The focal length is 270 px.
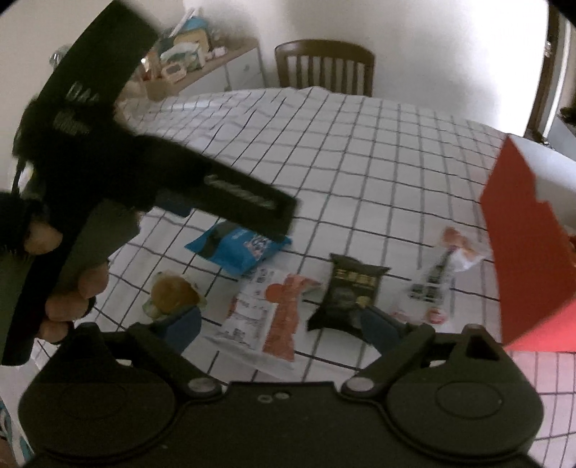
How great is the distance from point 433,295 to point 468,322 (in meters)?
0.068

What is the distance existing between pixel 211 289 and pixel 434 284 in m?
0.205

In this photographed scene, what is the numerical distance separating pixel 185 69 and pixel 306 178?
70.6cm

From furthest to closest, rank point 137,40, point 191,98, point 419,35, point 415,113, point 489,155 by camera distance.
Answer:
point 419,35 → point 191,98 → point 415,113 → point 489,155 → point 137,40

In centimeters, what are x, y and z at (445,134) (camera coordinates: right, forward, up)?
(29.8, 39.5, 20.4)

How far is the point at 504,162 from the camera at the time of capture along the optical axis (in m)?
0.219

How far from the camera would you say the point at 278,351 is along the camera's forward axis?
0.191 meters

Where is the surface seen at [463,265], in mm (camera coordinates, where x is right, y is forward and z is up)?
(155, 192, -17)

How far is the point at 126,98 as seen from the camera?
0.621 m

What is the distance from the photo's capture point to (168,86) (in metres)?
0.625

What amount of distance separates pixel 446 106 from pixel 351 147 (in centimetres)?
95.7

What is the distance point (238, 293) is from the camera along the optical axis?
21.9 cm

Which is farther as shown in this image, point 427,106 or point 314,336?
point 427,106

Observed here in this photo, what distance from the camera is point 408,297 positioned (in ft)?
0.682

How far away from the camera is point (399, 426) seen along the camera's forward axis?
0.041 m

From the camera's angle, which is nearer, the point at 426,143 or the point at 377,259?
the point at 377,259

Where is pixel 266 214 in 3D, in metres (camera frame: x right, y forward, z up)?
(-0.007, 0.124, 0.015)

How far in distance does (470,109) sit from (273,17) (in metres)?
0.968

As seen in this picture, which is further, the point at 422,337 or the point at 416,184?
the point at 416,184

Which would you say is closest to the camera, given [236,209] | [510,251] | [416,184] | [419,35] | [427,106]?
[236,209]

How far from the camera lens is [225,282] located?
0.263 meters

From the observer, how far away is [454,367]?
0.056 meters

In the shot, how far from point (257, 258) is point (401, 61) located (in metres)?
1.132
